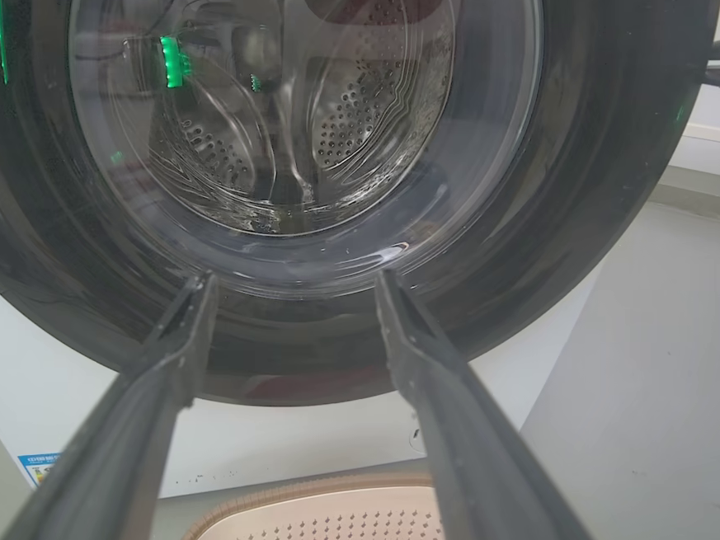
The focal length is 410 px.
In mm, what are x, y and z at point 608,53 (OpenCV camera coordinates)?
(160, -141, 276)

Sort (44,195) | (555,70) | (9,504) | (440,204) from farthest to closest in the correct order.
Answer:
1. (9,504)
2. (440,204)
3. (555,70)
4. (44,195)

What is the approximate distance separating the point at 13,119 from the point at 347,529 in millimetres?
462

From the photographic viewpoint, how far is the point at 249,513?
37.0cm

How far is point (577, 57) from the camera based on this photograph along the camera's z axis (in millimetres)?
279

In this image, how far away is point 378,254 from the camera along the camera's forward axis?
1.230 feet

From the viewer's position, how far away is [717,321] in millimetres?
947

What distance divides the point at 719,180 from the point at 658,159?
4.894 feet

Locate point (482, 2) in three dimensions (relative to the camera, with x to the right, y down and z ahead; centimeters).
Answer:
(8.6, -19.1, 29.2)

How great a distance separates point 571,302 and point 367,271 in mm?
236

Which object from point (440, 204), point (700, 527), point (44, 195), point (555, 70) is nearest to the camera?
point (44, 195)

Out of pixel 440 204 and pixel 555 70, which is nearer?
pixel 555 70

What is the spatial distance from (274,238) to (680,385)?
797 mm

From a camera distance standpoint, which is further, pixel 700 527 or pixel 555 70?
pixel 700 527

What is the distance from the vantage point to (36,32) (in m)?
0.196

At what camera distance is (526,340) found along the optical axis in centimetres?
47.3

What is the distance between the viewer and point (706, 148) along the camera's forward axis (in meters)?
1.445

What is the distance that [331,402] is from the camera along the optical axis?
0.378m

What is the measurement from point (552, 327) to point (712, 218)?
1332 mm

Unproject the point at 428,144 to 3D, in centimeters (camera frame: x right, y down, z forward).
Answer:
(6.0, -11.2, 37.0)

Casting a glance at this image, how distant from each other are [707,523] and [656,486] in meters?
0.065

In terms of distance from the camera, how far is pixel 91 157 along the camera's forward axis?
0.250 meters
